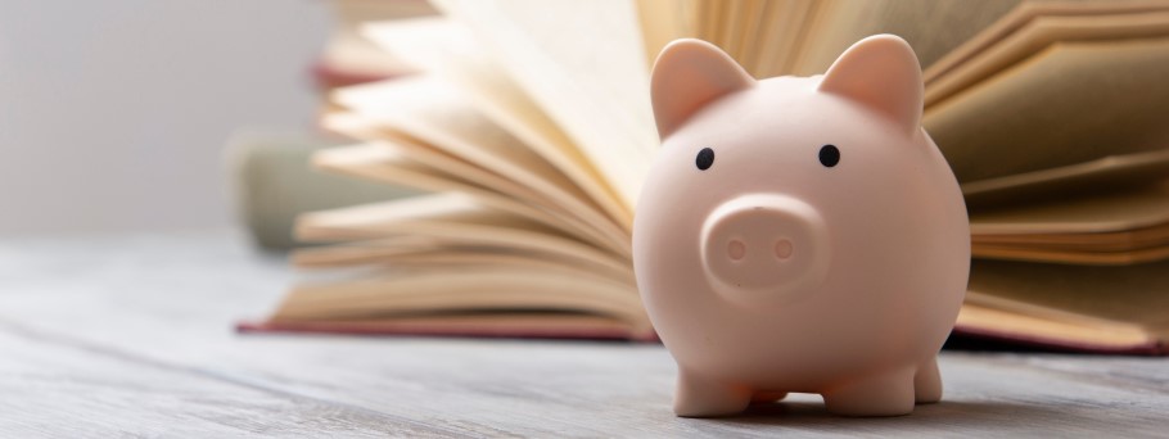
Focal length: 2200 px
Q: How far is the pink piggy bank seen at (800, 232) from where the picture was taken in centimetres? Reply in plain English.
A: That's 53 cm.
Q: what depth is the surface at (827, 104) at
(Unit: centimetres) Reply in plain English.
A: Its depth is about 55 cm.
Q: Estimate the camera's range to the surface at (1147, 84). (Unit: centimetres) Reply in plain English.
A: Close to 69 cm.
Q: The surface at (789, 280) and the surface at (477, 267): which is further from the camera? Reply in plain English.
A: I'd go with the surface at (477, 267).
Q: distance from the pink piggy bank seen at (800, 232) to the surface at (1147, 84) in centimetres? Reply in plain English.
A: They're about 20 cm apart.
